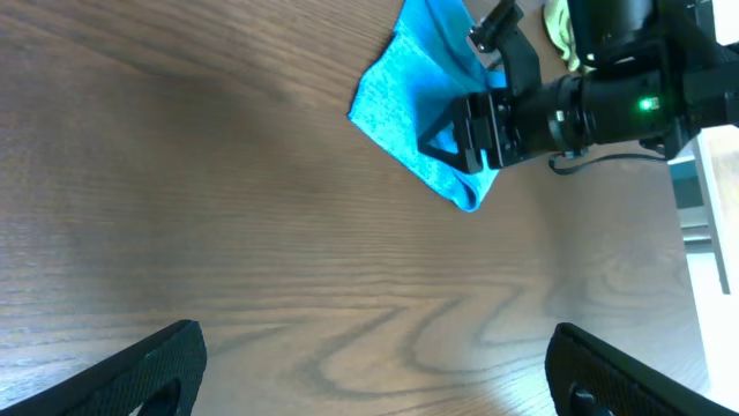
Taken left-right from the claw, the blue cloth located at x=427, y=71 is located 61 millimeters to the right.
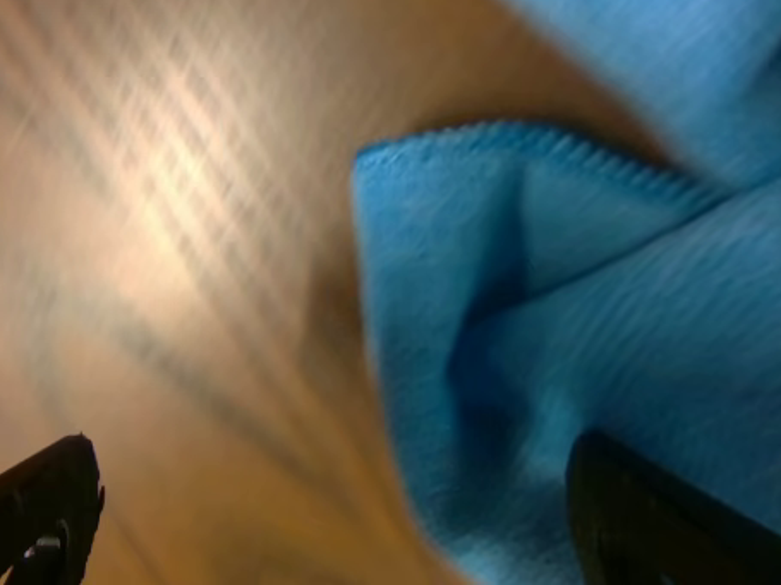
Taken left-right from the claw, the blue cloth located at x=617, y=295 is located 53 millimeters to the right.
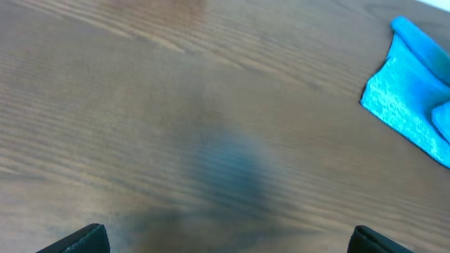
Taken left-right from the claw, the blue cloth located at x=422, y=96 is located 290 millimeters to the right.
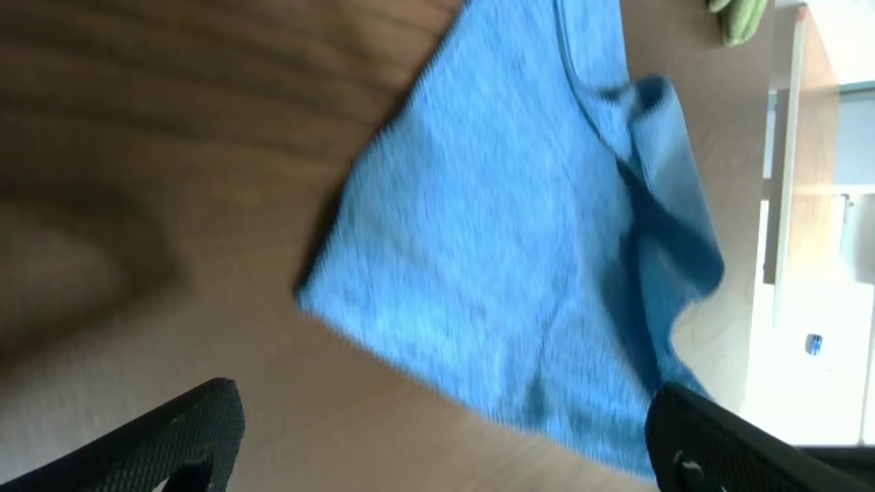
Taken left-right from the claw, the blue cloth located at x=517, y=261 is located 38 millimeters to the right.
